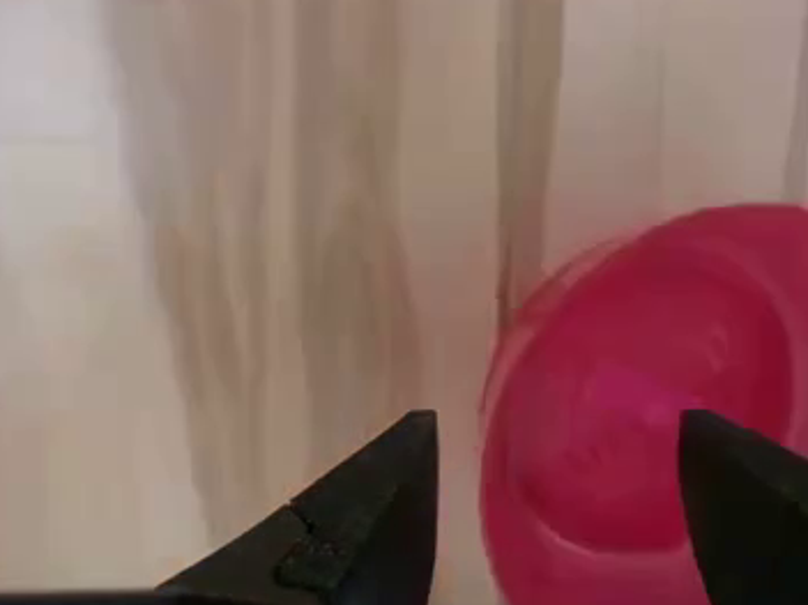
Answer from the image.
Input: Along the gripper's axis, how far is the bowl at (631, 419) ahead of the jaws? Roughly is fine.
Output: About 0.11 m.
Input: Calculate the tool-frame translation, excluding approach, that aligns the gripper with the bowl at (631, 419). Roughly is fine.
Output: Right 0.03 m / down 0.05 m.
